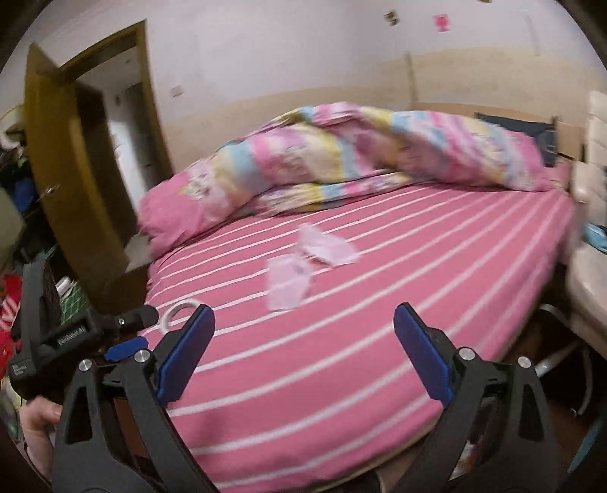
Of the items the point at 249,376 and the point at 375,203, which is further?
the point at 375,203

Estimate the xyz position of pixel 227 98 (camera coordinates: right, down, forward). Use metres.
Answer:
(-0.548, -1.064, 1.396)

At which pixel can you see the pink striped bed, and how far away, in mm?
(379, 303), 316 mm

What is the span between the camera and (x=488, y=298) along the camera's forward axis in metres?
0.259

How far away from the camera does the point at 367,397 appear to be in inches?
8.25

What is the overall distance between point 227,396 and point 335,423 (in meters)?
0.137

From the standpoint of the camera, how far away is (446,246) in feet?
1.225

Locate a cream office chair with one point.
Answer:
[589,272]

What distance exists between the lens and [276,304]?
0.365 metres

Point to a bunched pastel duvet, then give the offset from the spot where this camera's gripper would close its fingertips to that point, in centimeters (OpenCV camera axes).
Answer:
(359,151), offset (17.2, -32.2, 53.5)

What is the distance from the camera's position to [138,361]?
63mm

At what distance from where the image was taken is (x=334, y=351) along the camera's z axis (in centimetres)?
27.0

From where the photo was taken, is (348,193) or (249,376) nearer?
(249,376)

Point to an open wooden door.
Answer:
(68,170)

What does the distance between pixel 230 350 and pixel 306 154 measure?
0.537 meters

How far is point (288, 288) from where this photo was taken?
0.392 m

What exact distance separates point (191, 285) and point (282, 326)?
255 millimetres

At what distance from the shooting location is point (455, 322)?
252 millimetres

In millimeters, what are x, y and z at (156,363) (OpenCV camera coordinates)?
(-55, 44, 67)

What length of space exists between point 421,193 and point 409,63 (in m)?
1.725

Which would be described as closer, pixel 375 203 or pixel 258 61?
pixel 375 203
